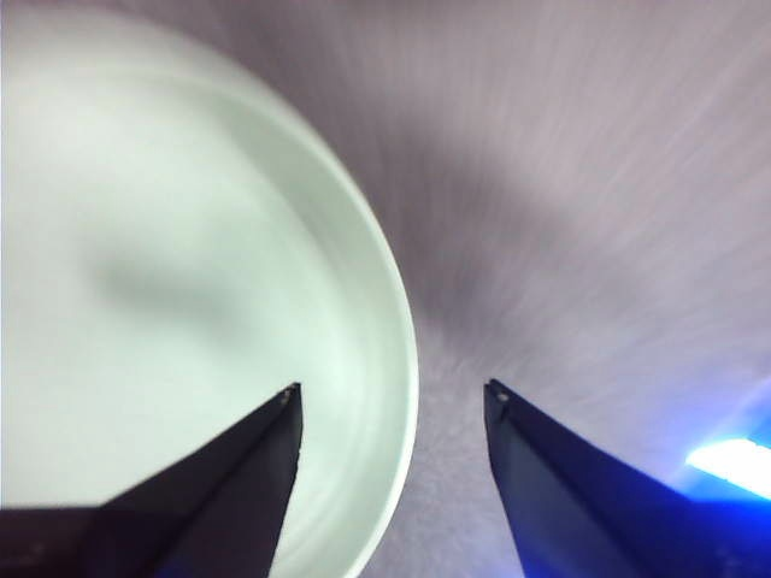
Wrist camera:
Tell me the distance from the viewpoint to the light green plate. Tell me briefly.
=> Depth: 17.9 centimeters.
